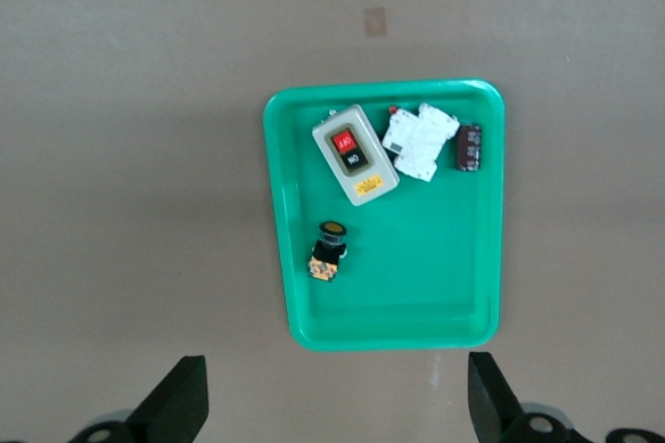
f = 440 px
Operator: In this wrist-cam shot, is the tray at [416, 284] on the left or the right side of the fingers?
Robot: Right.
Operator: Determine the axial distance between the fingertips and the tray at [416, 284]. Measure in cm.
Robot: 39.7 centimetres.
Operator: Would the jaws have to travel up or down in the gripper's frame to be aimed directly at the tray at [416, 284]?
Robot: Down.
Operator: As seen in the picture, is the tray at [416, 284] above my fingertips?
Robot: Yes.
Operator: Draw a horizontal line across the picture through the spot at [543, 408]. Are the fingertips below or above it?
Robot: Above.
